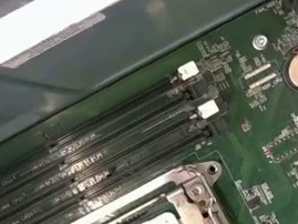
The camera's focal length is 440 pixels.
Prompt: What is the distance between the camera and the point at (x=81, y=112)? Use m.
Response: about 0.234 m

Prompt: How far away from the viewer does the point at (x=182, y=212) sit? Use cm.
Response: about 22.2 cm

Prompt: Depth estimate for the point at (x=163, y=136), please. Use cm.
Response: about 22.8 cm

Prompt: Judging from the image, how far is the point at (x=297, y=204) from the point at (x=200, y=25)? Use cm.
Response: about 10.6 cm

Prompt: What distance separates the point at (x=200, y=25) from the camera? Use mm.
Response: about 212 mm

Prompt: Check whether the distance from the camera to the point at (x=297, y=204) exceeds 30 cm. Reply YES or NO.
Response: NO

